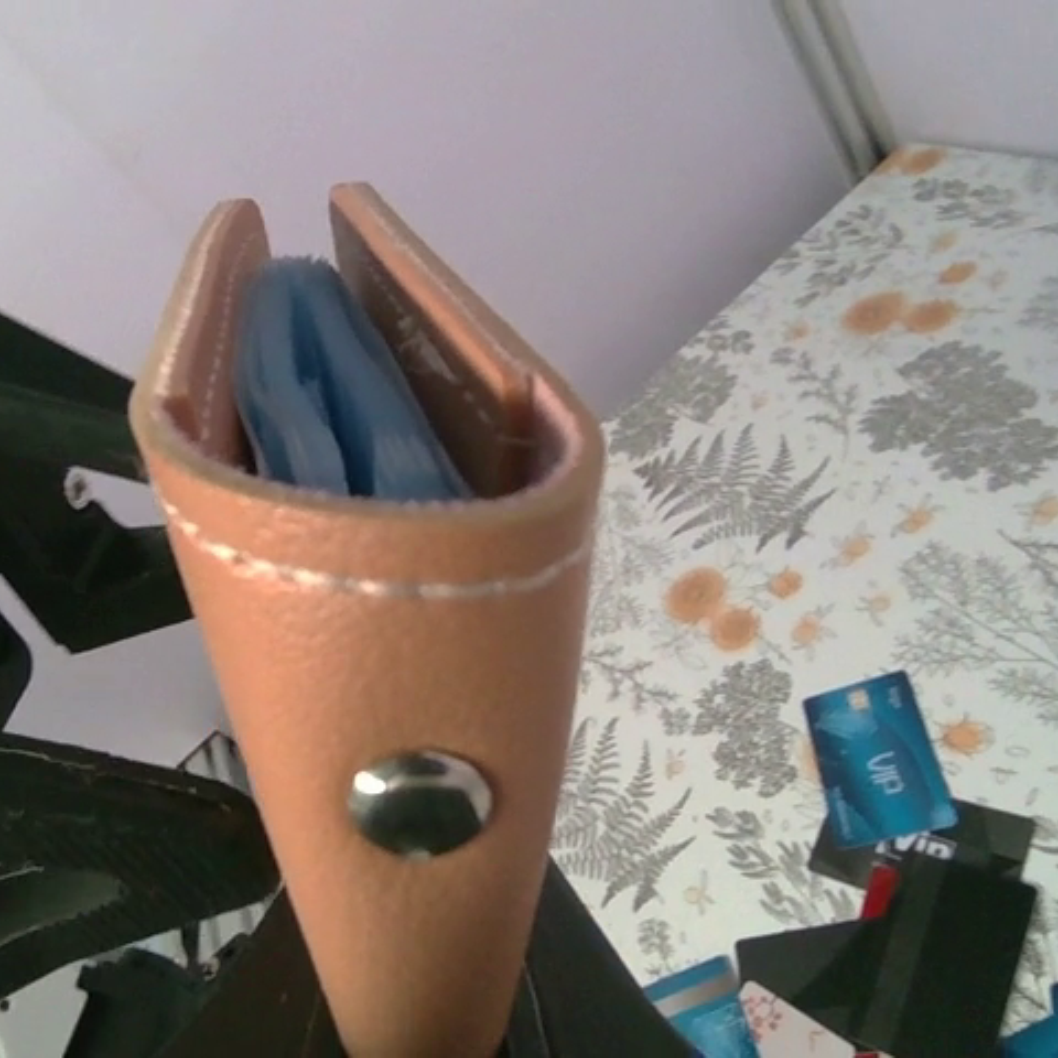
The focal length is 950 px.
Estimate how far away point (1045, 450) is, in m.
0.50
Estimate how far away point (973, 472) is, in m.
0.52
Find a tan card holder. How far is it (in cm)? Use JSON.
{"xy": [391, 611], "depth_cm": 4.2}
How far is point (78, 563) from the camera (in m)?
0.16
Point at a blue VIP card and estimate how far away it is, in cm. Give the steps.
Pixel: (884, 783)
Edge pixels: (853, 684), (897, 836)
Apparent size = sqrt((897 - 853)**2 + (836 - 684)**2) = 158 px
Real size ~ 8.0 cm
Distance from the camera = focal length * real size / apparent size = 950 * 8.0 / 158 = 48.1 cm
